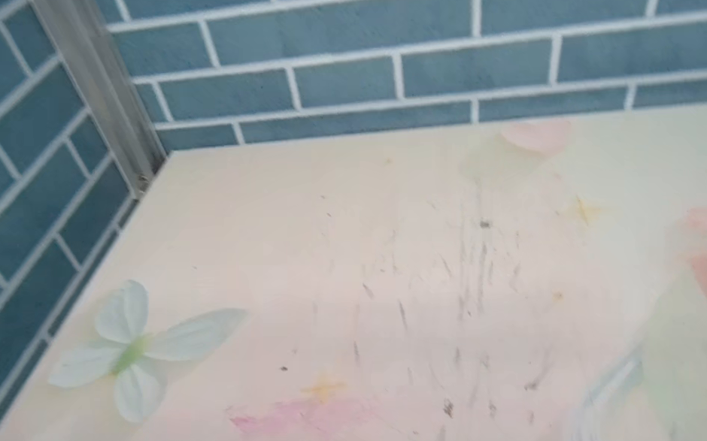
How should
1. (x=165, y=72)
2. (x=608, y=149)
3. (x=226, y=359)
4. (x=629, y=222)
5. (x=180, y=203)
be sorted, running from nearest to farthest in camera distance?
1. (x=226, y=359)
2. (x=629, y=222)
3. (x=608, y=149)
4. (x=180, y=203)
5. (x=165, y=72)

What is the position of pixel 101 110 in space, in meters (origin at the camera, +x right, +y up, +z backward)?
(-0.215, 0.082, -0.462)

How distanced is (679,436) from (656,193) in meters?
0.167

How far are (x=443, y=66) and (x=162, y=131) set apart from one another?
0.261m

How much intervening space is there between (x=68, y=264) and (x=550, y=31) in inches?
16.15

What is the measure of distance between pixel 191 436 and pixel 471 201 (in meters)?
0.223

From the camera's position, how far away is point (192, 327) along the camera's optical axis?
1.000 feet

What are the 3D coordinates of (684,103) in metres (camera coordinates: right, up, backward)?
(0.261, 0.082, -0.415)

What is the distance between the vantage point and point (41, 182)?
401 millimetres

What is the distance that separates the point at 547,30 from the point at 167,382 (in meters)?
0.352

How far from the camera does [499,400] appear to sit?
0.231m

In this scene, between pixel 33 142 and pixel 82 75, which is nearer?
pixel 33 142

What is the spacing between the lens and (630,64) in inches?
16.00

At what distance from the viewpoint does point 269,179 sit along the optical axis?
0.414 metres

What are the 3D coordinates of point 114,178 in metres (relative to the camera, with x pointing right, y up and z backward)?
(-0.217, 0.030, -0.480)

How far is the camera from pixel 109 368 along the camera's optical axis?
0.291m

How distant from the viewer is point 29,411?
27.5 centimetres

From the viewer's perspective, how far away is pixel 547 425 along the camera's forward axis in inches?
8.55

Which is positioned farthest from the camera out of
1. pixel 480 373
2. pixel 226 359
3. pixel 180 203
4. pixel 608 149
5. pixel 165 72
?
pixel 165 72

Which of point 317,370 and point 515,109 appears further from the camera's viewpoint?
point 515,109

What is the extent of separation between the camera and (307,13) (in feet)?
1.385

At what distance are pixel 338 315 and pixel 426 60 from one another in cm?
22.7

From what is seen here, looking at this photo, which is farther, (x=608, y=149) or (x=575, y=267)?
(x=608, y=149)
